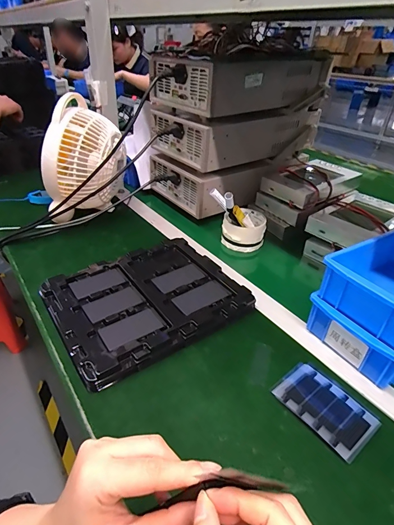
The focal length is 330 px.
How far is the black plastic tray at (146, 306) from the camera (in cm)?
51.5
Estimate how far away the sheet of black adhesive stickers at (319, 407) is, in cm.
38.2
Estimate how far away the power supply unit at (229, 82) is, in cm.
70.0
